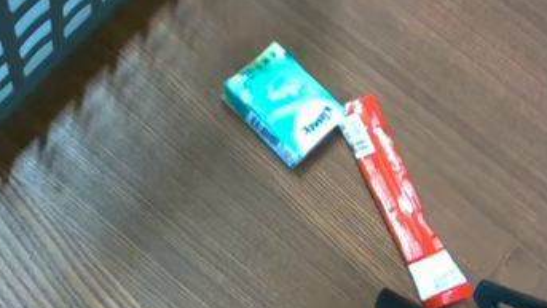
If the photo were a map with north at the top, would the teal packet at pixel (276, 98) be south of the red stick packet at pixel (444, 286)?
no
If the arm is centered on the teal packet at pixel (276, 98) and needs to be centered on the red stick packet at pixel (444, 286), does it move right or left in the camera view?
right
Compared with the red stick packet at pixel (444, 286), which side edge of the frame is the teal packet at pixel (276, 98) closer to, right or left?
left
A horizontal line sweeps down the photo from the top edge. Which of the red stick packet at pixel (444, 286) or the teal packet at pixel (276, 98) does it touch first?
the teal packet
